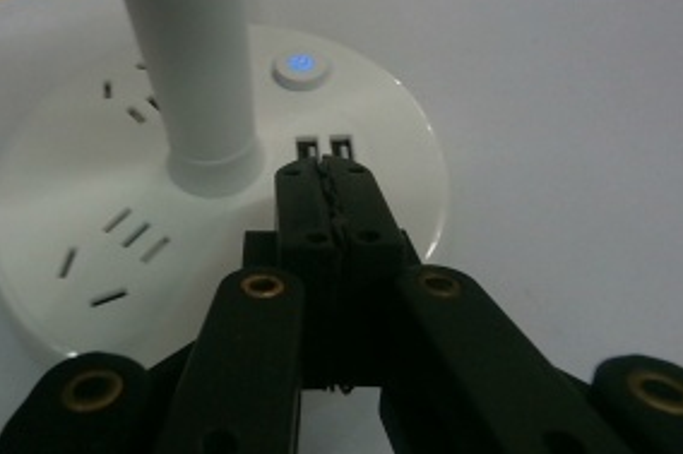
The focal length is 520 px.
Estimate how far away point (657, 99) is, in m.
0.181
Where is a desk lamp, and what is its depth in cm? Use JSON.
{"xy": [147, 154], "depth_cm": 13.4}
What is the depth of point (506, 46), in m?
0.200
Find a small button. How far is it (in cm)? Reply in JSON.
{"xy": [299, 66], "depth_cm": 14.9}
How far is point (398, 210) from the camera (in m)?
0.122
